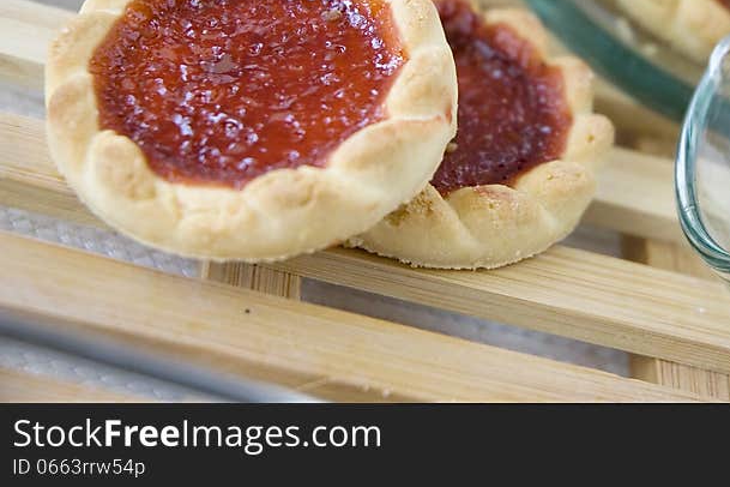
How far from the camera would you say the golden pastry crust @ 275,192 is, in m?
0.34
